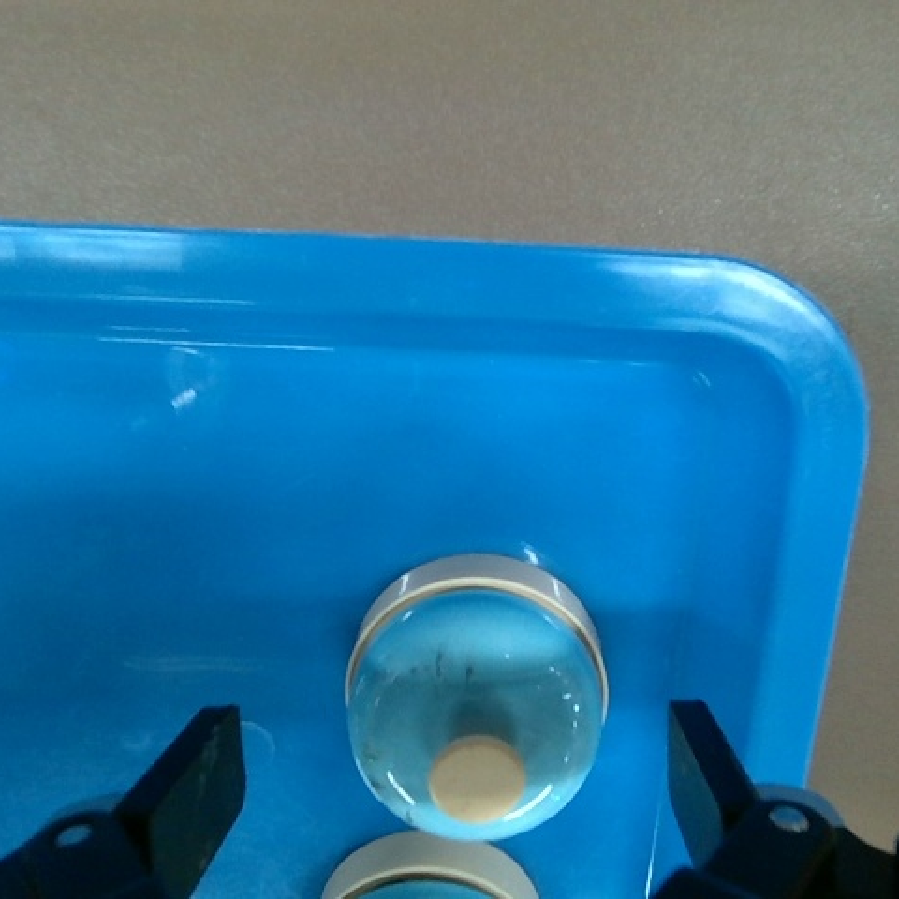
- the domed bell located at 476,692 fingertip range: 1.7 centimeters
